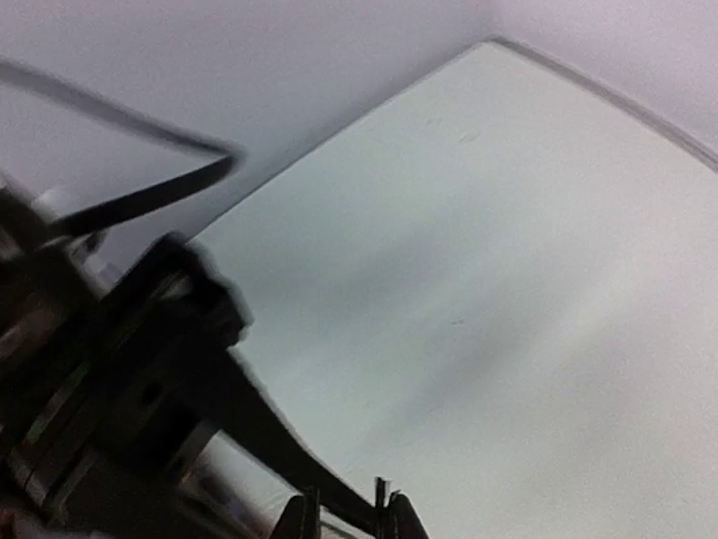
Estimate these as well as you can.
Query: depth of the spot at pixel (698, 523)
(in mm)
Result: 283 mm
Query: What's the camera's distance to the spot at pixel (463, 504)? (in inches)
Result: 14.0 in
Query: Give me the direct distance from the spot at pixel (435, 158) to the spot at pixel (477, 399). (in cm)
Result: 31.2 cm
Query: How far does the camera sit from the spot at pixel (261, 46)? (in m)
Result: 0.560 m
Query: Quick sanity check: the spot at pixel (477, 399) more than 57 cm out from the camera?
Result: Nope
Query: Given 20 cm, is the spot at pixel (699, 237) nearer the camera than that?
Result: Nope
